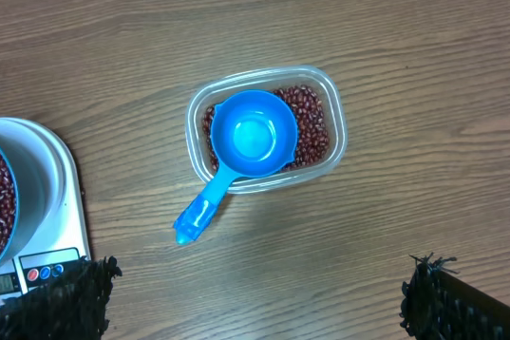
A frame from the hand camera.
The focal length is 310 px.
From the wrist camera view, how far is the small blue scoop from the fingertips, in cm?
25.0
to reach the scale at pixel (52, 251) do the jaws go right?
no
Work out how far left or right the round blue bowl at pixel (23, 234) is from the claw. [cm]
left by 23.0
What is the distance between the camera and the scale, in cm?
35.3
Would the hand remain short of the round blue bowl at pixel (23, 234) following a 7 centimeters forward move along its axis?
yes
